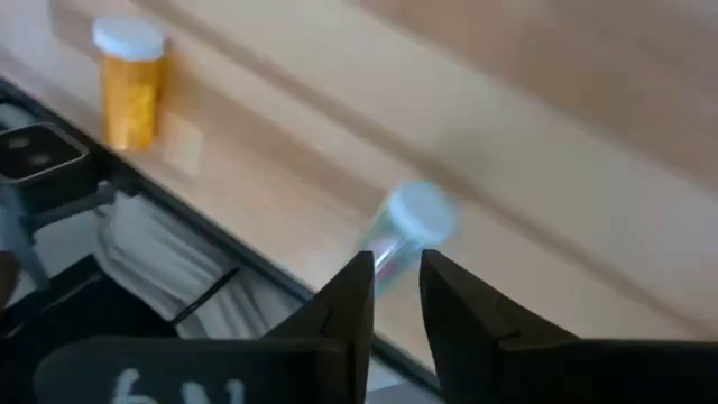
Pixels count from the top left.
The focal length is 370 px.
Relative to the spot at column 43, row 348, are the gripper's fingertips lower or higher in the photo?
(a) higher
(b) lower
a
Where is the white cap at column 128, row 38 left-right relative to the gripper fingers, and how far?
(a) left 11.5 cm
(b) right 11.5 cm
a
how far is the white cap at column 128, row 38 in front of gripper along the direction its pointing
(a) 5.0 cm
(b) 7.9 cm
b
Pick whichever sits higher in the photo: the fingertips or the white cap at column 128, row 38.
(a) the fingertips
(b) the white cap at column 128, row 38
b
